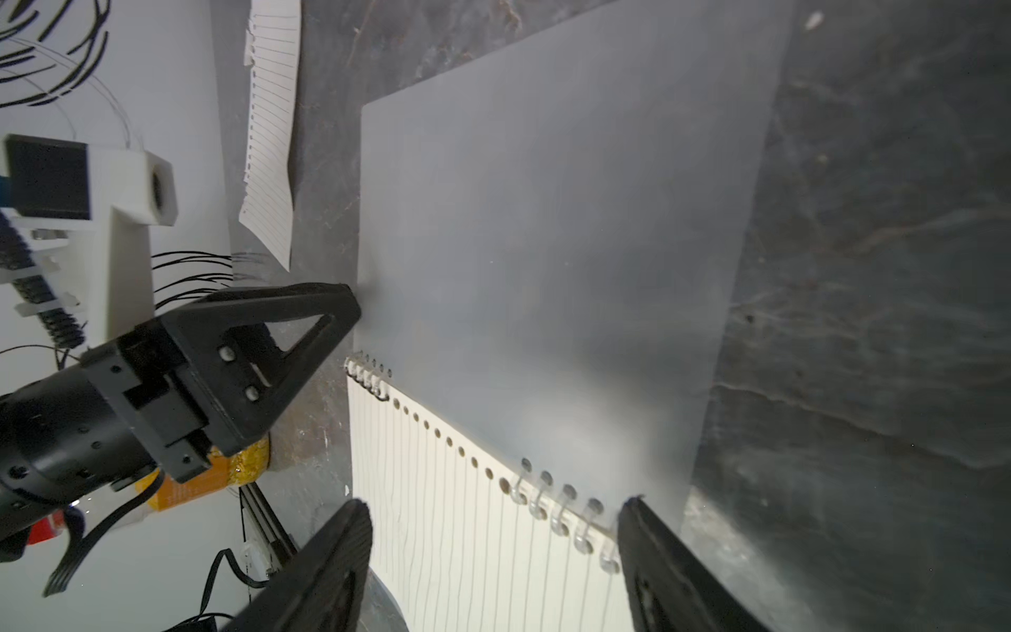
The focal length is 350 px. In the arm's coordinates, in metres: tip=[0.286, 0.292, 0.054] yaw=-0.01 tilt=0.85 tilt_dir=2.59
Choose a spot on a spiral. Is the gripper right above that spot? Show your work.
Spiral: pixel (559, 524)
Where the gripper would land: (584, 459)
Gap right in the image ≈ -0.008 m
Gap up in the image ≈ -0.025 m
Image right, in the arm's axes = (cos(yaw), sin(yaw)) = (cos(-0.01), sin(-0.01)) = (1.000, -0.010)
Image up, in the arm's axes = (-sin(yaw), cos(yaw)) = (0.010, 1.000)
Move = gap right × image right + gap up × image up = -0.008 × (1.000, -0.010) + (-0.025) × (0.010, 1.000) = (-0.008, -0.025) m
Target = tip + move = (0.286, 0.292) + (-0.008, -0.025) = (0.278, 0.267) m
Distance to move = √((-0.008)² + (-0.025)²) = 0.026 m
Lined up (within 0.02 m)? 0.026 ≥ 0.02, so no
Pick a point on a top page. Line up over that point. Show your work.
Top page: pixel (465, 536)
Where the gripper would land: (584, 459)
Gap right in the image ≈ -0.063 m
Gap up in the image ≈ -0.058 m
Image right, in the arm's axes = (cos(yaw), sin(yaw)) = (cos(-0.01), sin(-0.01)) = (1.000, -0.010)
Image up, in the arm's axes = (-sin(yaw), cos(yaw)) = (0.010, 1.000)
Move = gap right × image right + gap up × image up = -0.063 × (1.000, -0.010) + (-0.058) × (0.010, 1.000) = (-0.064, -0.057) m
Target = tip + move = (0.286, 0.292) + (-0.064, -0.057) = (0.222, 0.235) m
Distance to move = √((-0.064)² + (-0.057)²) = 0.086 m
Already lined up (within 0.02 m)? 0.086 ≥ 0.02, so no
